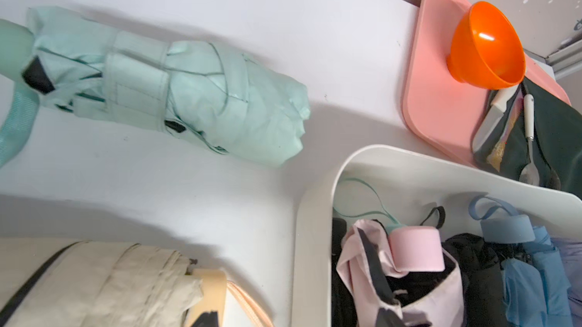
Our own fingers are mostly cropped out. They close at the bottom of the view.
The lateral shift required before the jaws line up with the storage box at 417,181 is 12.2 centimetres right.
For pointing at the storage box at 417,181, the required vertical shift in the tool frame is down.
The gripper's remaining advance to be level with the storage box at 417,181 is 17.2 centimetres.
